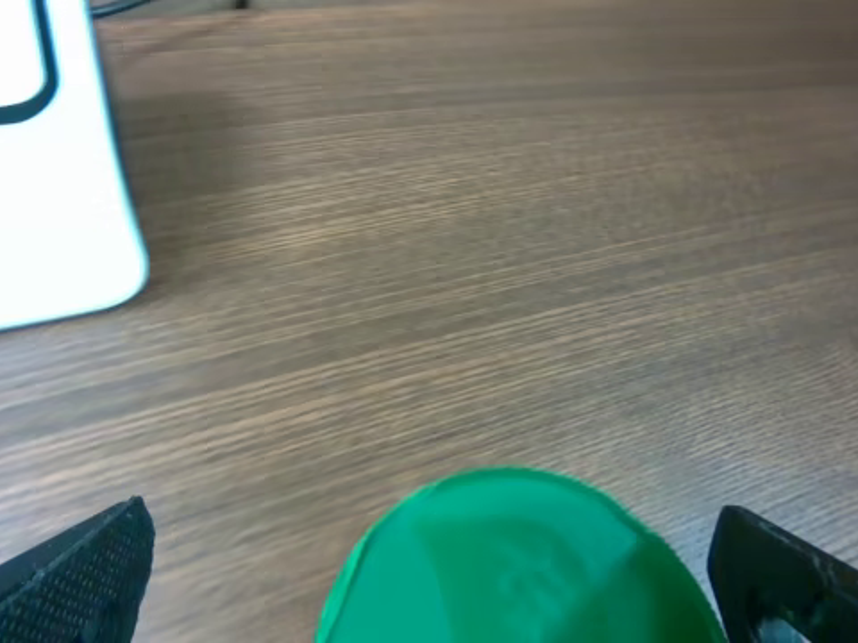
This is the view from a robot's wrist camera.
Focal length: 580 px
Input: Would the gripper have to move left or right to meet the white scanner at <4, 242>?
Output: left
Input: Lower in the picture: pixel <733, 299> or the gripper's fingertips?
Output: the gripper's fingertips
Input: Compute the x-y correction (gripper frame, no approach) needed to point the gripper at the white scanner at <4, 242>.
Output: 126 millimetres left, then 22 millimetres up
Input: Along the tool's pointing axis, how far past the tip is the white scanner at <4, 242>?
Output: approx. 90 millimetres
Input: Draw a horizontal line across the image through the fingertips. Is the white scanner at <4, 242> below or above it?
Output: above
